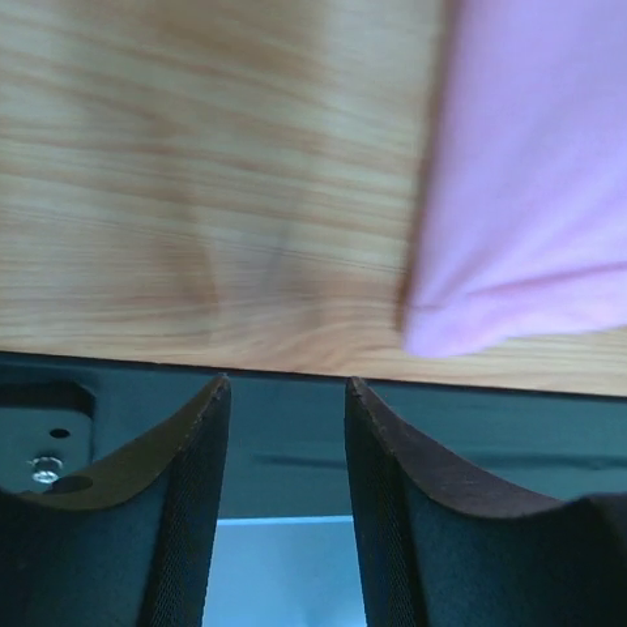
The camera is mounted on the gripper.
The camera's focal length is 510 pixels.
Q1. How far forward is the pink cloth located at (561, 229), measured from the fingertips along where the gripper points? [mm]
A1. 26mm.

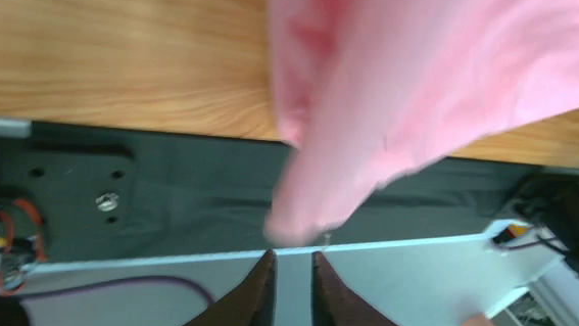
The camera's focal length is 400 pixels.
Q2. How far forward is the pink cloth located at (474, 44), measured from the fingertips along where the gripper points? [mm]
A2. 166mm.

